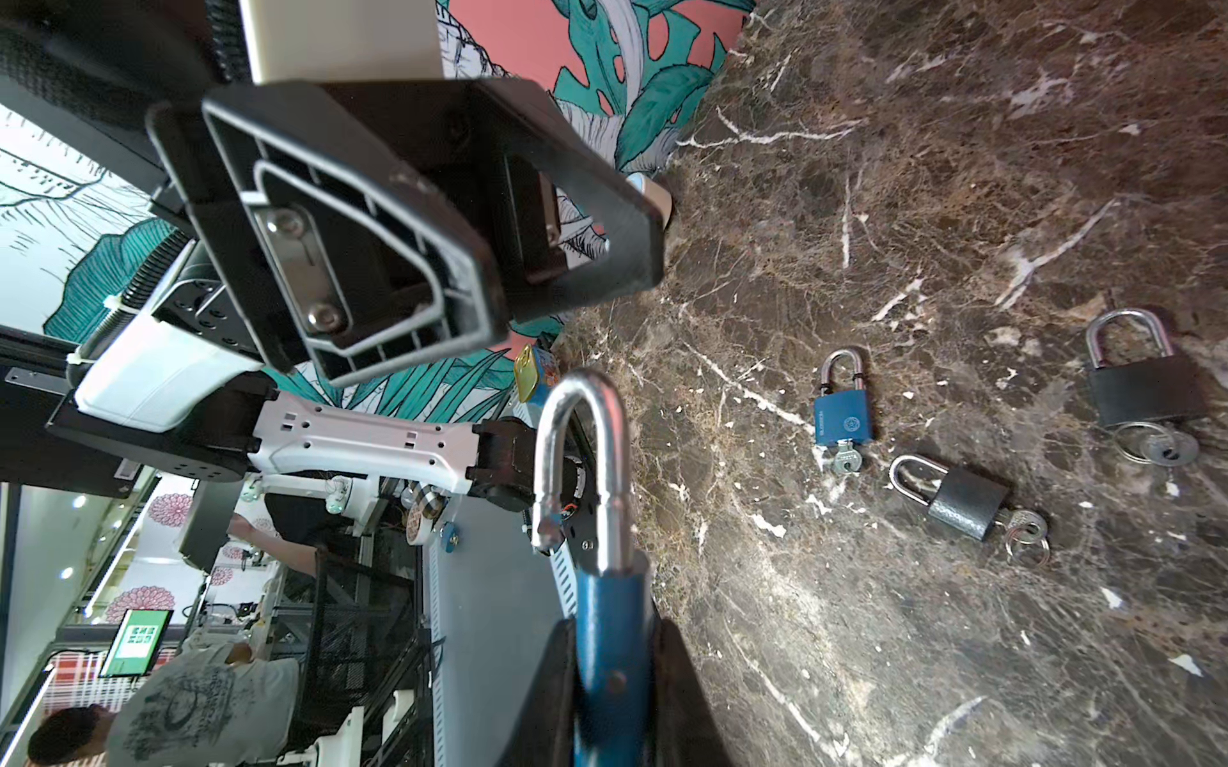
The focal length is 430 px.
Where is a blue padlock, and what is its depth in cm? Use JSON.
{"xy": [842, 411], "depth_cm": 31.3}
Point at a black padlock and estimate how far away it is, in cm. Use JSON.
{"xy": [966, 504], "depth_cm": 24.6}
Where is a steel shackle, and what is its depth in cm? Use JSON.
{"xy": [616, 552], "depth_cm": 7.7}
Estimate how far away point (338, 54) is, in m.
0.110
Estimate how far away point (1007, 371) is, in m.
0.258
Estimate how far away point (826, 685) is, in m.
0.285
